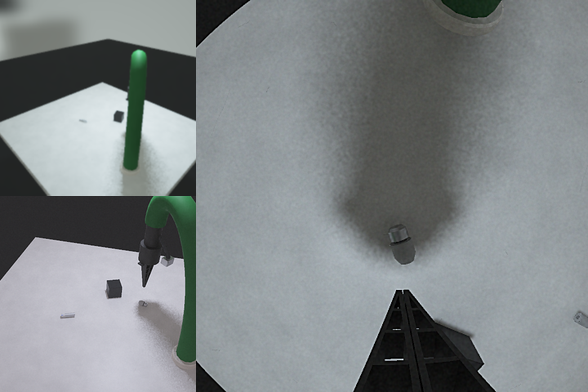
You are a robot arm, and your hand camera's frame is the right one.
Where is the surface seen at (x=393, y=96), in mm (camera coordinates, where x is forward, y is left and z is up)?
(216, -1, 94)

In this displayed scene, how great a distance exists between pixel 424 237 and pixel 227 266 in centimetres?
21.7

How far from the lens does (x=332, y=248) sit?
8.78 inches

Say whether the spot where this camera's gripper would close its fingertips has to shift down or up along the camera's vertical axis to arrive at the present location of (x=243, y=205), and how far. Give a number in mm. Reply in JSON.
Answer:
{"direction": "up", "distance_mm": 51}

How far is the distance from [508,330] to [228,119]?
39.5 cm

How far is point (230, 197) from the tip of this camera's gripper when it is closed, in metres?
0.200

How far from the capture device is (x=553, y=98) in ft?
0.725

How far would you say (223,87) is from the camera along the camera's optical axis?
0.209m

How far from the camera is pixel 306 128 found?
215 mm

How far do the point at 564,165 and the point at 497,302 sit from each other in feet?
0.556

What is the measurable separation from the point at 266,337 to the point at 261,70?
300mm

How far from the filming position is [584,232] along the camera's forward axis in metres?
0.232

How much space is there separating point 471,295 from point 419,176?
0.135 m

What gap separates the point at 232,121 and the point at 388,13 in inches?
7.92

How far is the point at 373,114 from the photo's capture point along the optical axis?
21.7 centimetres

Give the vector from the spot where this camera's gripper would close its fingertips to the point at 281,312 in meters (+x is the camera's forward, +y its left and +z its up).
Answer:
(0.085, 0.126, -0.067)

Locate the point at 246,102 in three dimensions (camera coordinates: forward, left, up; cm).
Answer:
(21.1, 15.1, 9.8)

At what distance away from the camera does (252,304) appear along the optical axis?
0.735 ft

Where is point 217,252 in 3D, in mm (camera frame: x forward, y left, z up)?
(219, 195, -63)

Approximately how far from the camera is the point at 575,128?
0.224 metres

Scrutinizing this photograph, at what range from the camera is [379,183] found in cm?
22.1
